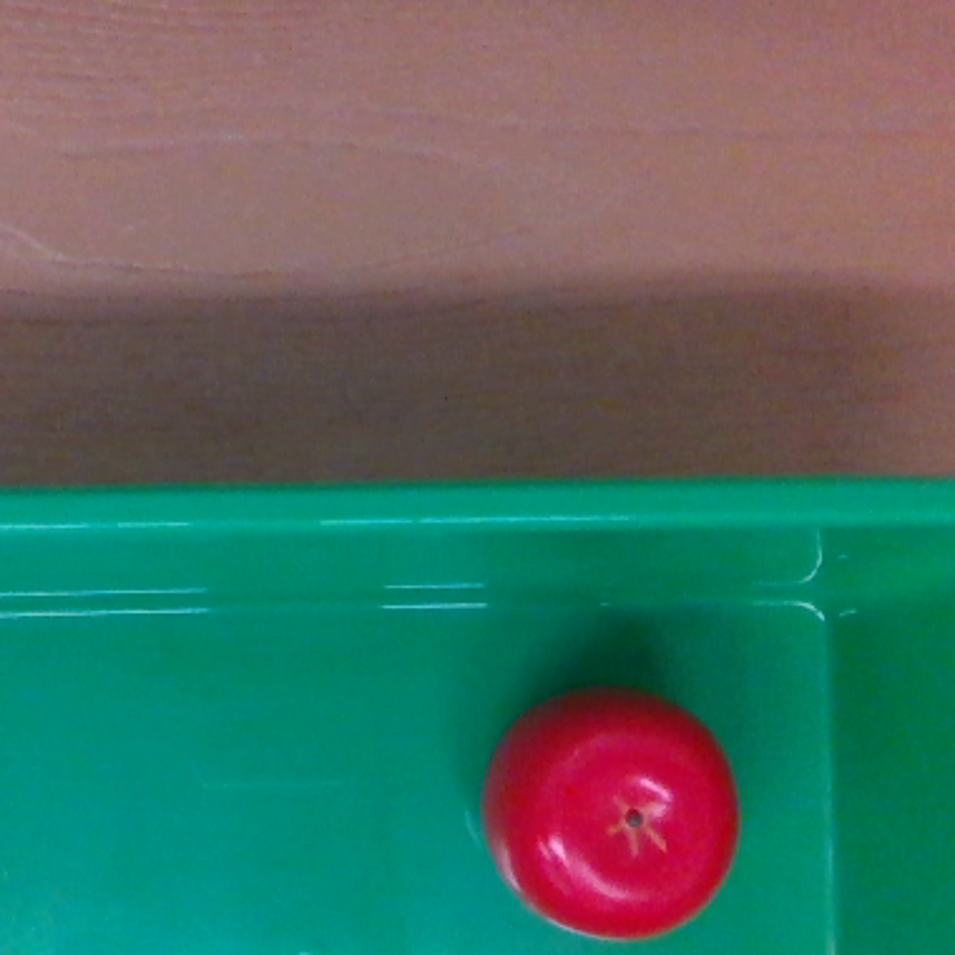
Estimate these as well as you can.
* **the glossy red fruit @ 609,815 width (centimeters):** 7.2
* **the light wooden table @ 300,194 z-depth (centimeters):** 50.4
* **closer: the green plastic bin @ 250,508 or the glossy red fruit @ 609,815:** green plastic bin
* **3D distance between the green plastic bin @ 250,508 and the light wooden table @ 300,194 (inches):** 6.7
